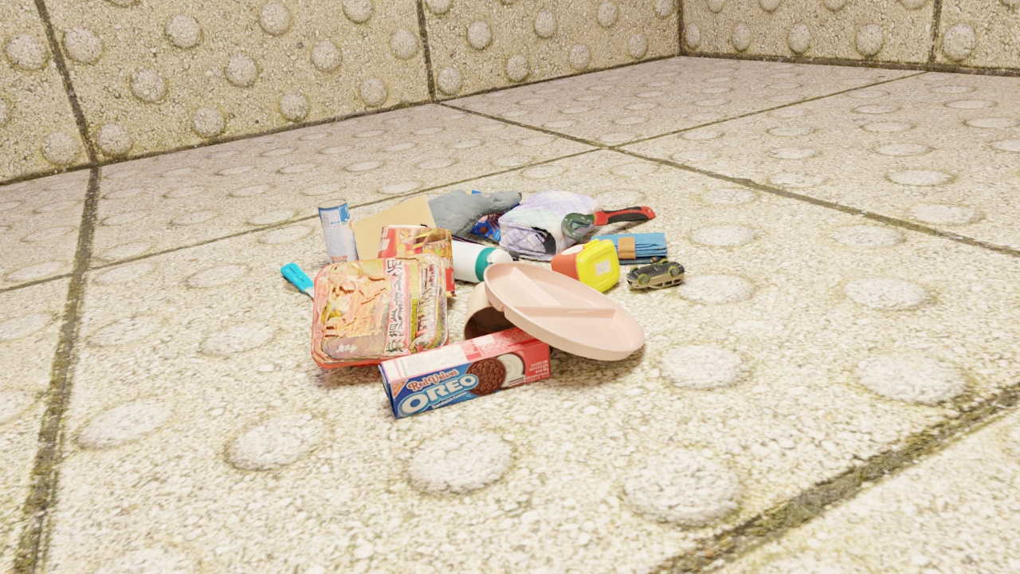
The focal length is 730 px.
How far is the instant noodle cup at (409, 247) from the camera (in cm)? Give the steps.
Endpoints: (377, 256), (452, 256)
Actual span ≈ 11.7 cm
Span in pixels = 452 - 377 = 75 px
Distance = focal length · actual span / span in pixels = 730 · 11.7 / 75 = 113.9 cm
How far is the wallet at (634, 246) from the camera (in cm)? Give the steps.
Endpoints: (591, 238), (664, 235)
Actual span ≈ 12.7 cm
Span in pixels = √((664 - 591)² + (238 - 235)²) = 73 px
Distance = focal length · actual span / span in pixels = 730 · 12.7 / 73 = 127.0 cm
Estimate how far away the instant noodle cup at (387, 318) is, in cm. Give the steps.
Endpoints: (312, 310), (446, 310)
Actual span ≈ 18.5 cm
Span in pixels = 446 - 312 = 134 px
Distance = focal length · actual span / span in pixels = 730 · 18.5 / 134 = 100.8 cm
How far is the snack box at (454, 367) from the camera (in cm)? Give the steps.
Endpoints: (386, 391), (550, 349)
Actual span ≈ 21.1 cm
Span in pixels = √((550 - 386)² + (391 - 349)²) = 169 px
Distance = focal length · actual span / span in pixels = 730 · 21.1 / 169 = 91.1 cm
